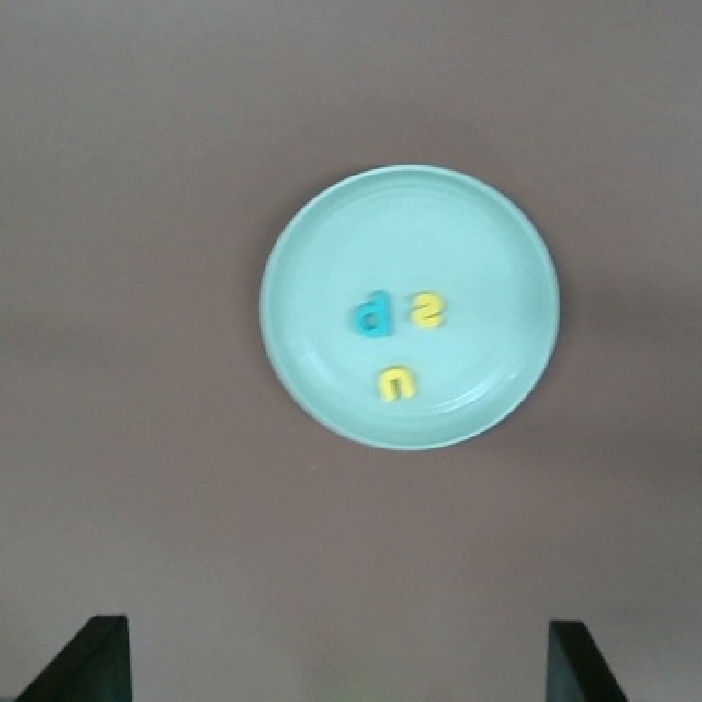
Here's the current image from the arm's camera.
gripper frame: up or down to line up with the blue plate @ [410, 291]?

It's up.

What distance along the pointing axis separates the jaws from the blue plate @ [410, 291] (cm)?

34.0 centimeters ahead.

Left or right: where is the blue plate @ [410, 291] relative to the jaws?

The blue plate @ [410, 291]? right.

